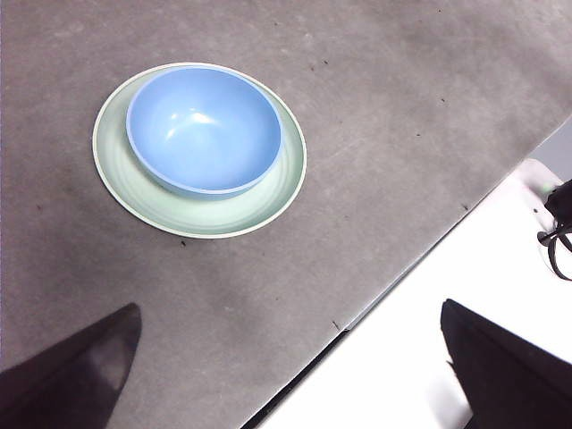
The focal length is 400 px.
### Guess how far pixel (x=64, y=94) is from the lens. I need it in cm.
40.6 cm

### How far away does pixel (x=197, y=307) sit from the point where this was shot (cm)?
34.9 cm

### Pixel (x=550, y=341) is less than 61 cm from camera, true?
yes

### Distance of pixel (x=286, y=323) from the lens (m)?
0.362 m

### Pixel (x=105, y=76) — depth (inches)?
16.8 in

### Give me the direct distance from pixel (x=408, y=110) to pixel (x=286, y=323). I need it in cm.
31.9 cm

